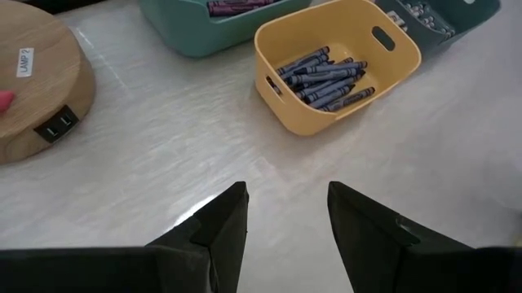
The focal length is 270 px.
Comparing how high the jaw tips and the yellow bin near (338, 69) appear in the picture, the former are lower.
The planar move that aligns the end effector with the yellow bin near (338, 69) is 7.2 cm to the right and 3.9 cm up.
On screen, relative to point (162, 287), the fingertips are higher.
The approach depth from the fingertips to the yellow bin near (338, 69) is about 20.6 cm.
